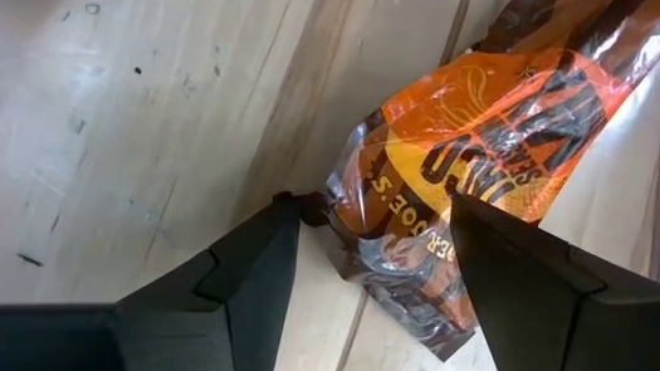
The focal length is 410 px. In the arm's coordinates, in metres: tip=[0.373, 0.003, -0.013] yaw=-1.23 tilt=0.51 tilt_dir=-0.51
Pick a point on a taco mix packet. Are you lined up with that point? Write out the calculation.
Taco mix packet: pixel (485, 131)
Where the gripper would land: (384, 219)
Offset right in the image ≈ 0.015 m
Offset up in the image ≈ 0.023 m
Image right, in the arm's axes = (cos(yaw), sin(yaw)) = (cos(-1.23), sin(-1.23)) = (0.334, -0.942)
Image up, in the arm's axes = (-sin(yaw), cos(yaw)) = (0.942, 0.334)
Move = offset right × image right + offset up × image up = 0.015 × (0.334, -0.942) + 0.023 × (0.942, 0.334) = (0.027, -0.006) m
Target = tip + move = (0.373, 0.003) + (0.027, -0.006) = (0.400, -0.003) m
Length of the move = √(0.027² + (-0.006)²) = 0.028 m
Lined up (within 0.02 m)? 0.028 ≥ 0.02, so no
